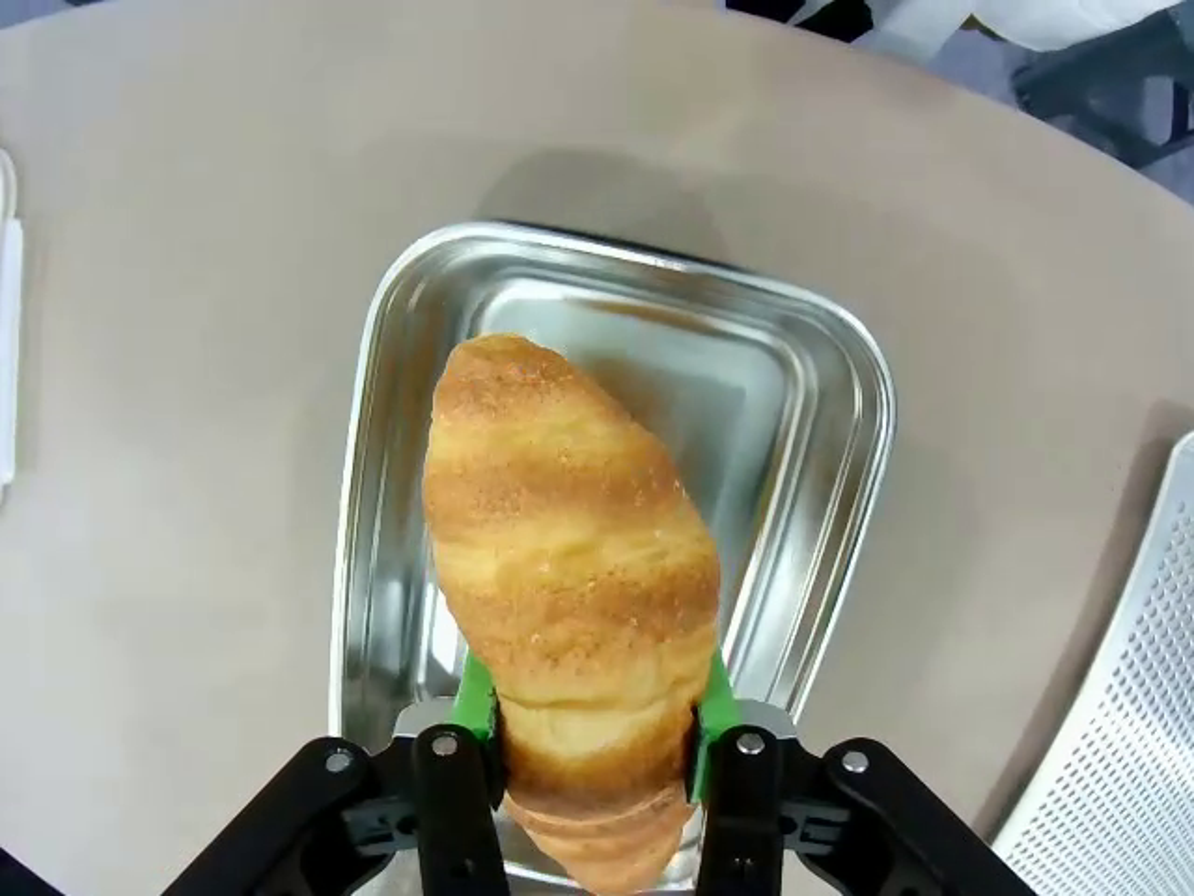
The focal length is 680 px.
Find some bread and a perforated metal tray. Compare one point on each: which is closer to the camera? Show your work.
Bread: pixel (579, 574), depth ≈ 10.7 cm
Perforated metal tray: pixel (1101, 822), depth ≈ 23.4 cm
Depths: 10.7 < 23.4
Answer: bread
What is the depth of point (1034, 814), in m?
0.233
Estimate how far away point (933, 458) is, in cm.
20.2
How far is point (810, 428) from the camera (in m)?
0.200
